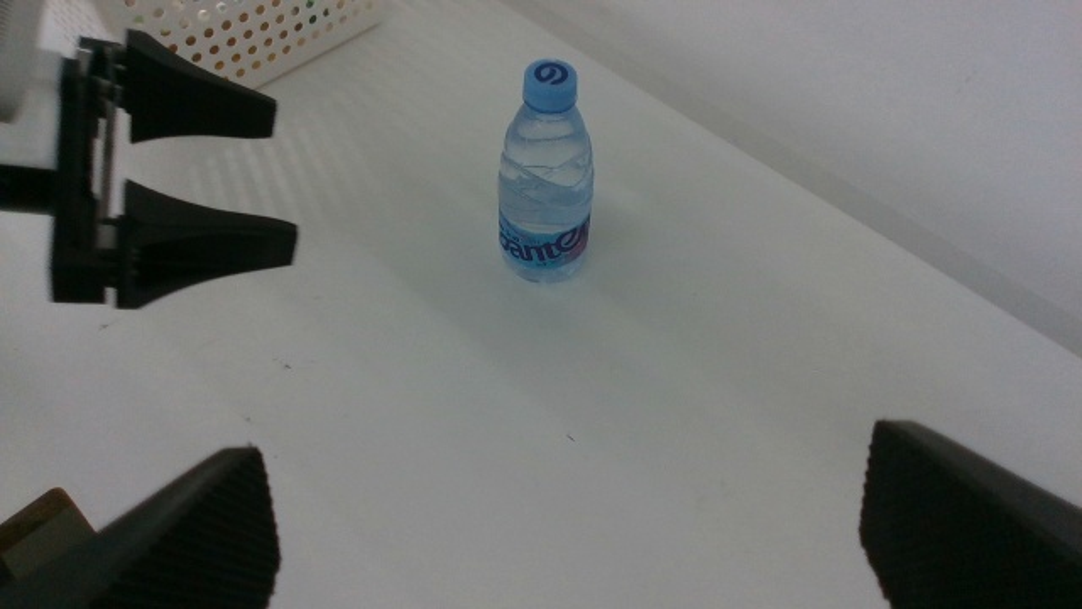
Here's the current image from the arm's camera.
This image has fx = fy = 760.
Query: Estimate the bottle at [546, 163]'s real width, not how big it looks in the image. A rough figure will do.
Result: Approximately 6cm.
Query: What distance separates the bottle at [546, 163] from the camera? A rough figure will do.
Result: Approximately 48cm.
